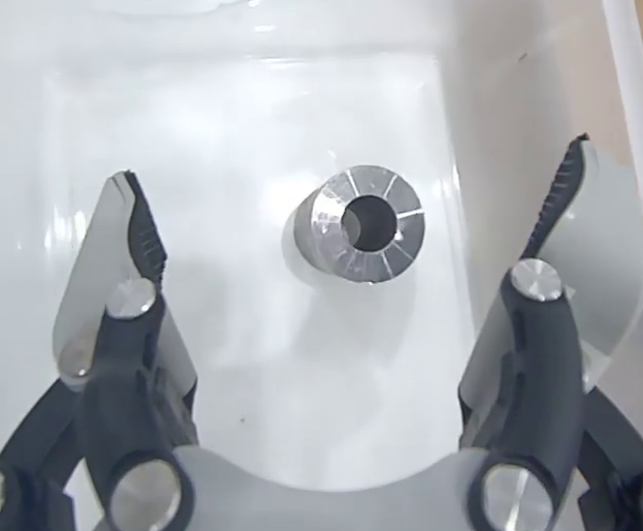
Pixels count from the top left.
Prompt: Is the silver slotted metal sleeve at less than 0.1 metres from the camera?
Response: no

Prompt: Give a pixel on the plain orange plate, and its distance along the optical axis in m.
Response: not in frame

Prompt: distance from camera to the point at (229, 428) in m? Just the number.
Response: 0.206

